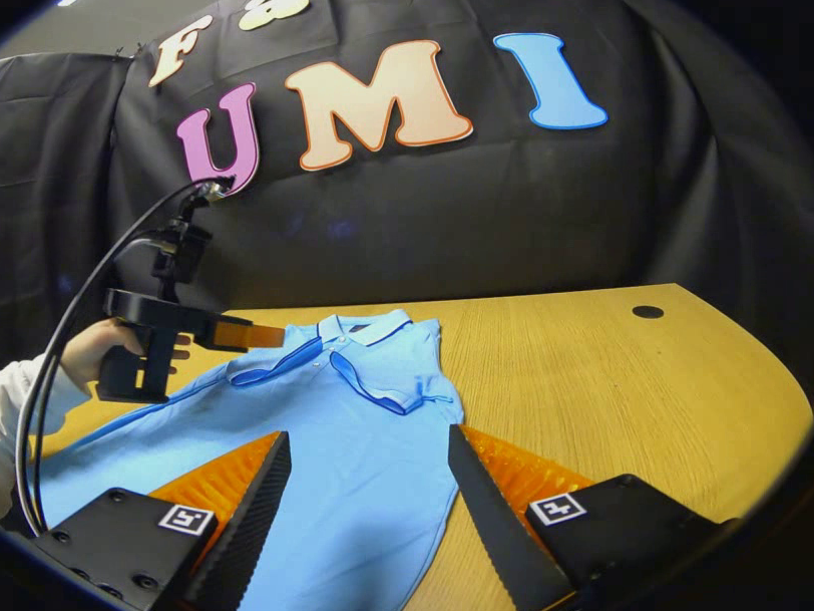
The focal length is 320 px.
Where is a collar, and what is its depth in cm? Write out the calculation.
Pixel: (381, 324)
Edge pixels: (318, 332), (404, 325)
Size in pixels = sqrt((404 - 318)^2 + (332 - 325)^2) = 86 px
Actual size: about 14.6 cm
Depth = focal length * actual size / size in pixels = 320 * 14.6 / 86 = 54.3 cm
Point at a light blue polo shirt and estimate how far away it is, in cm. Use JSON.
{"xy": [350, 389], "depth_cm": 35.4}
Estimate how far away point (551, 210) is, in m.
0.51
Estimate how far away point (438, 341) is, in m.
0.44
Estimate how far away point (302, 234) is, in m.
0.69
